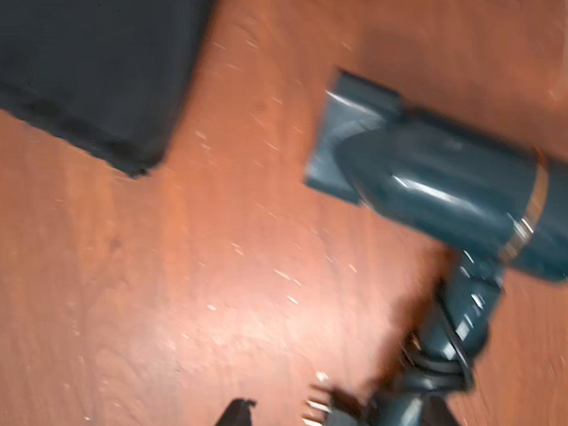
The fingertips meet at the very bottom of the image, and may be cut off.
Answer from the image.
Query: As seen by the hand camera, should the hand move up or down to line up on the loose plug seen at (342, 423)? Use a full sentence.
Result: Aiming the end effector at the loose plug seen at (342, 423) requires, in the camera image, a move down.
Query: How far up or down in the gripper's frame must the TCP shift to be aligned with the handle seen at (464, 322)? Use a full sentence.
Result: In the end effector's frame, the vertical correction needed to align with the handle seen at (464, 322) is 7.4 cm down.
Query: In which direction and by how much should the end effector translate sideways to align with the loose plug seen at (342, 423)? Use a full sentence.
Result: With respect to the gripper tips, the lateral displacement of the loose plug seen at (342, 423) is 0.2 cm to the right.
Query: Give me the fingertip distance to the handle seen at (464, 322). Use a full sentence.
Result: The straight-line distance between the gripper tips and the handle seen at (464, 322) is 15.2 cm.
